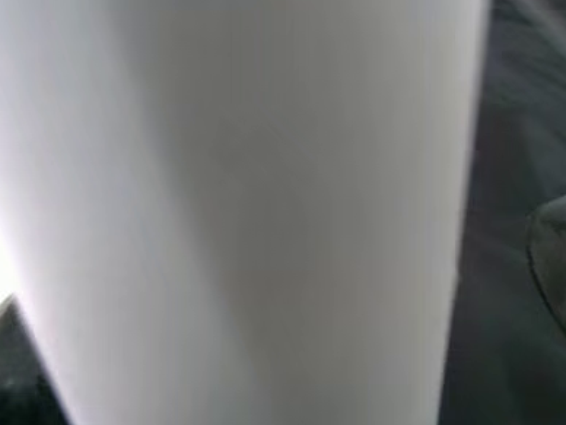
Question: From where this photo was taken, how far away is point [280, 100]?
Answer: 0.047 m.

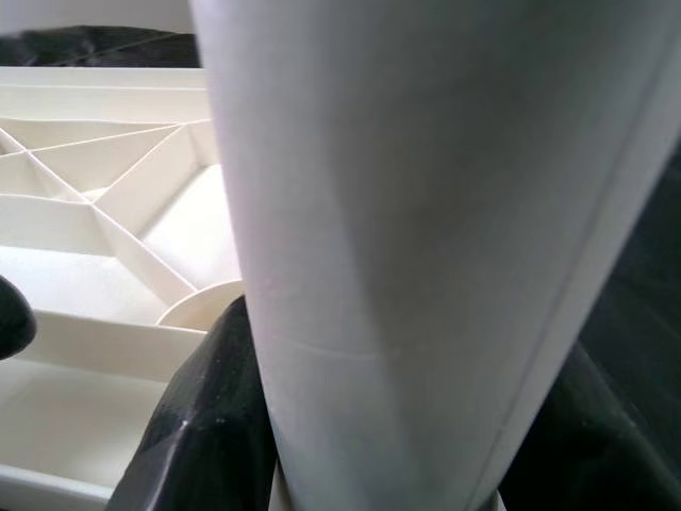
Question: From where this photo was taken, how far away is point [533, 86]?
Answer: 0.043 m.

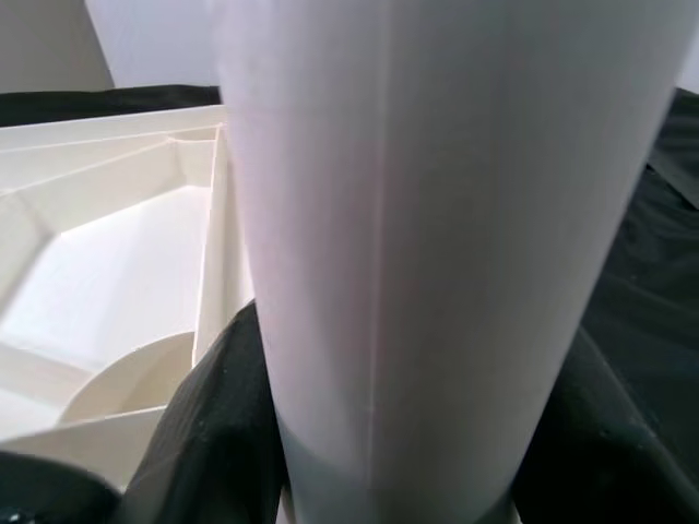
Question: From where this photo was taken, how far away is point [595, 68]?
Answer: 0.041 m.

